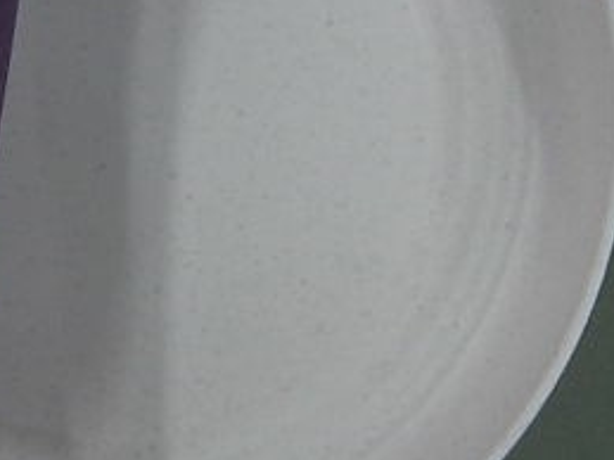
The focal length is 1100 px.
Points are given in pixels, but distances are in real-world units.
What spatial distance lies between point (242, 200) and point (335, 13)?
0.050 m

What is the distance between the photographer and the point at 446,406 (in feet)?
0.815

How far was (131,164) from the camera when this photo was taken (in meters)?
0.259

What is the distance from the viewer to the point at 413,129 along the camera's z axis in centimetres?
26.1

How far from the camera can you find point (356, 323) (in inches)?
10.15

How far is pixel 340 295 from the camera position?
25.8cm

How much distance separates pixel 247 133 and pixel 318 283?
0.039m

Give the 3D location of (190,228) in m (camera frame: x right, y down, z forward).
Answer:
(-0.027, 0.000, 0.258)

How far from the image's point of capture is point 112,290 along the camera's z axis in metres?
0.257

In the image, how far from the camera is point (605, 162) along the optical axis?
0.794 ft

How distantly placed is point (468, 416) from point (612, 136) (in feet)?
0.226

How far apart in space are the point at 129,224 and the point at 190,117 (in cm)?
2.9

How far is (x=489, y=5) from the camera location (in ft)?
0.848

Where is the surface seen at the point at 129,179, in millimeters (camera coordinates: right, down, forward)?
(-42, -12, 258)

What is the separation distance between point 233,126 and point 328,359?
0.192 feet

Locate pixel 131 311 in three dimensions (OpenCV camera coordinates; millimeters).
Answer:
(-40, 19, 257)

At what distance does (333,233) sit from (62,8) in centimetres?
8.4

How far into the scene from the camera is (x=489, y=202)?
25.8 cm
